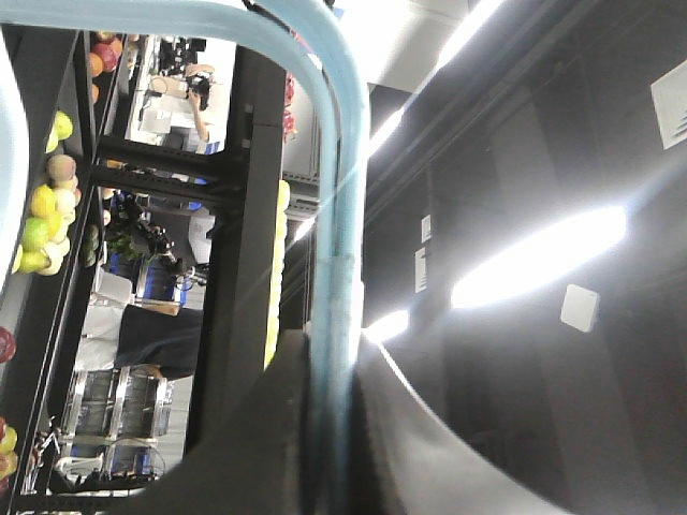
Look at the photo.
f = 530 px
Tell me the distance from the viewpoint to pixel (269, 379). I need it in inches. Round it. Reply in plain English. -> The camera is separated from pixel (269, 379) by 4 inches.
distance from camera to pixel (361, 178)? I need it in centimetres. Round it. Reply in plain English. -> Pixel (361, 178) appears at a camera distance of 11 centimetres.
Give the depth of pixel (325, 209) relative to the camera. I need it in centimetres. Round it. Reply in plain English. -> Relative to the camera, pixel (325, 209) sits at a depth of 11 centimetres.
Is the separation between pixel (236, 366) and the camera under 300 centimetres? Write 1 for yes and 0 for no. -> 1
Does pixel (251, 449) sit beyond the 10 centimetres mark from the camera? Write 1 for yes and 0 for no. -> 0
